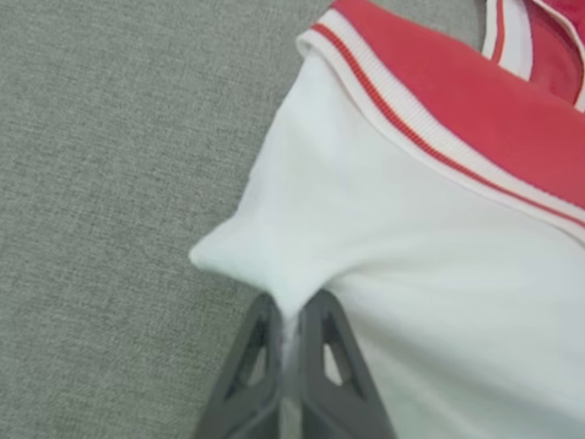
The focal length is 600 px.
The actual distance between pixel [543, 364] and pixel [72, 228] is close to 13 centimetres.
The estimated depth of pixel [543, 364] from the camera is 13 centimetres.
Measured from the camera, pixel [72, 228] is 17 centimetres away.
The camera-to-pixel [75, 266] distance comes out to 17 centimetres.
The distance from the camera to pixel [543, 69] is 26 centimetres.
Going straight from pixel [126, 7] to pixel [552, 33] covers 19 centimetres.
